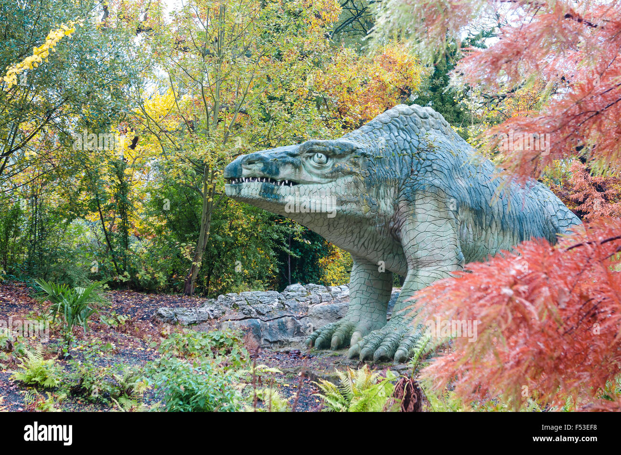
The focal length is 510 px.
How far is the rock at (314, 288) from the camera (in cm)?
835.2
